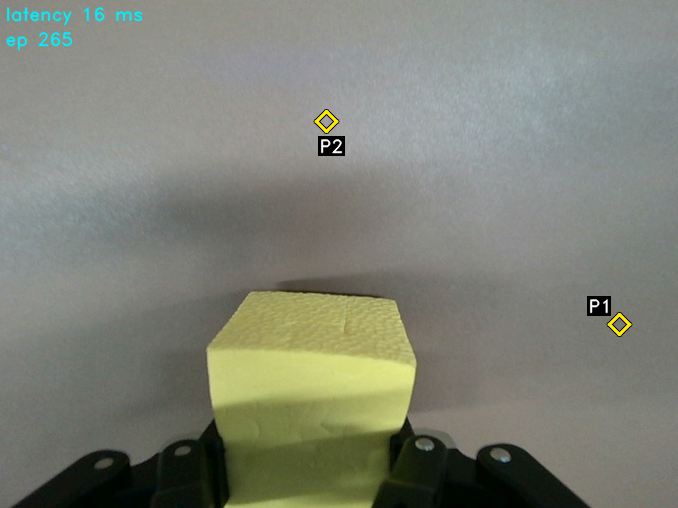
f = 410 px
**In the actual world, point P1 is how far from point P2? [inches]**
6.1

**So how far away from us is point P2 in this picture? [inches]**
6.5

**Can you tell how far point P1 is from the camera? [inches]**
7.1

